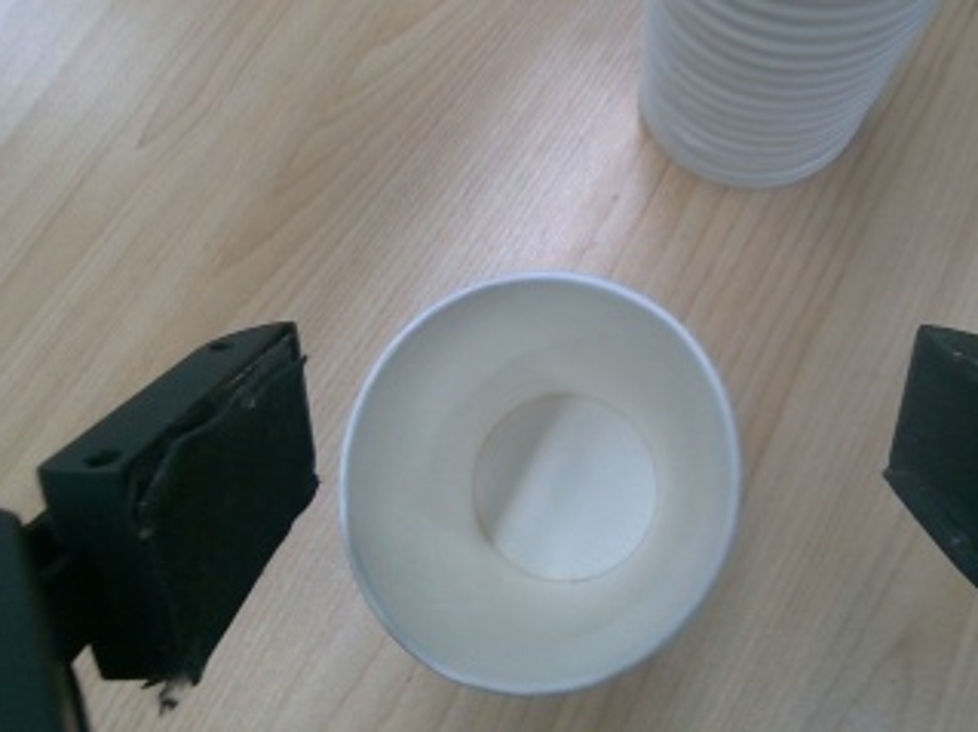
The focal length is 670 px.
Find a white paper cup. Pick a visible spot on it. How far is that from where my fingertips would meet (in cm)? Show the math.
Where the fingertips would meet: pixel (620, 376), depth: about 11.2 cm
White paper cup: pixel (541, 464), depth: about 19.7 cm
Forward = object depth - fingertip depth = 19.7 - 11.2 = 8.5 cm
Right of the fingertips: about -1.6 cm
Down from the fingertips: about 2.7 cm
Distance = sqrt(forward^2 + right^2 + down^2) = sqrt(8.5^2 + (-1.6)^2 + 2.7^2) = 9.1 cm
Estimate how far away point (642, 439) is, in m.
0.196
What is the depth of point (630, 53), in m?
0.225
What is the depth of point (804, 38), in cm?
14.4
